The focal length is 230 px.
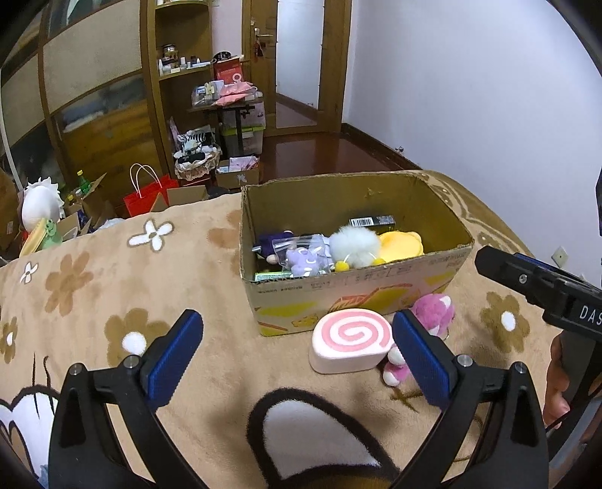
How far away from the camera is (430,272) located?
0.677 ft

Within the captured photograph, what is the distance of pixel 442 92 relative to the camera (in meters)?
0.951

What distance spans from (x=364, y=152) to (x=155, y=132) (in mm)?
1541

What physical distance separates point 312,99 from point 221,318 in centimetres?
206.2

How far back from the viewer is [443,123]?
1.048 meters

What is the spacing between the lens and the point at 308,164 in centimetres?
153.0

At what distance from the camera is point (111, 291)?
26.9 cm

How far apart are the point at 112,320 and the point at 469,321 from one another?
19.50 inches

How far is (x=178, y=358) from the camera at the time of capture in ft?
0.250

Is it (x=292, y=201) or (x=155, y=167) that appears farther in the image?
(x=155, y=167)

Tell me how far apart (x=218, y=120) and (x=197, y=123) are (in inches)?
5.84

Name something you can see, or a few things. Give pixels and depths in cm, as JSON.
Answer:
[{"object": "purple plush", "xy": [303, 260], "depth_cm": 23.4}, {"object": "cardboard box", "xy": [448, 263], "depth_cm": 20.3}, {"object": "cluttered small table", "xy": [230, 102], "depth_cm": 89.3}, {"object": "pink-and-white swirl roll cushion", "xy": [348, 340], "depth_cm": 19.0}, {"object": "pink plush bear keychain", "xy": [433, 312], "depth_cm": 19.6}, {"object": "yellow plush", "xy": [401, 245], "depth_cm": 27.0}]

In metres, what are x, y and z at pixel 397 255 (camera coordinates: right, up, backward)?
(0.120, -0.012, -0.259)

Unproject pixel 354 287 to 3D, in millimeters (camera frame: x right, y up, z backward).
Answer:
(49, -36, -195)

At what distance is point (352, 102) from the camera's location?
1792 millimetres

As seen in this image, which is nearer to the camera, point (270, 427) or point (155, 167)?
point (270, 427)

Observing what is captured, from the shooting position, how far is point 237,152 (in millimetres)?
1337

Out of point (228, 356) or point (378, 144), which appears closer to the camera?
point (228, 356)
